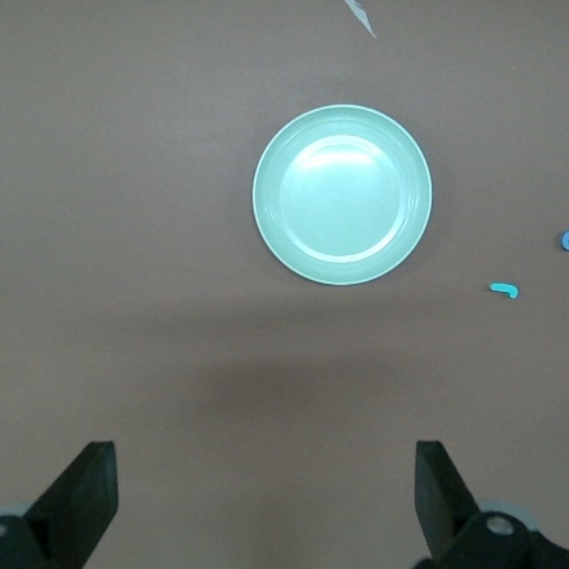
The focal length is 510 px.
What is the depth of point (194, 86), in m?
0.563
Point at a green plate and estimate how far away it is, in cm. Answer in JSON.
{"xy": [343, 186], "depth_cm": 57.5}
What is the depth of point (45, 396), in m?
0.604
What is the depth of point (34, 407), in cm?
60.5
